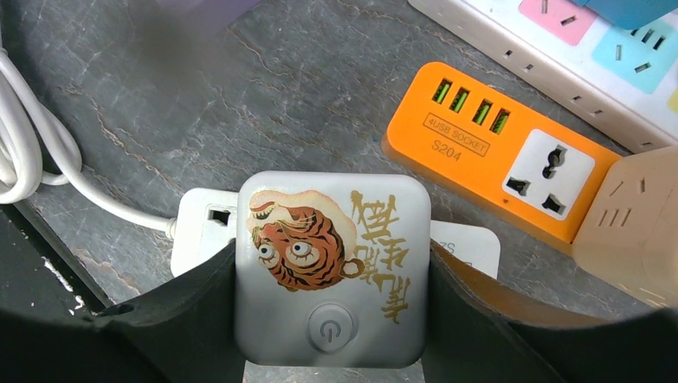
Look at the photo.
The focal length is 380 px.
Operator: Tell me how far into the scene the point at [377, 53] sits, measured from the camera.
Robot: roughly 216 millimeters
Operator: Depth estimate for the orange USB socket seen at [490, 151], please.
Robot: roughly 179 millimeters
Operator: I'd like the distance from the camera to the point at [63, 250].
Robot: roughly 219 millimeters
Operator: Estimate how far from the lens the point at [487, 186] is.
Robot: roughly 179 millimeters
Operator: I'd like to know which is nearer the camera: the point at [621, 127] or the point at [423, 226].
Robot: the point at [423, 226]
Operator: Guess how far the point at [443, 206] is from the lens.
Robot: roughly 210 millimeters
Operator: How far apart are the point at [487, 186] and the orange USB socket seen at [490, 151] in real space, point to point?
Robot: roughly 17 millimeters
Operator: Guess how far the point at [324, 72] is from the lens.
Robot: roughly 217 millimeters
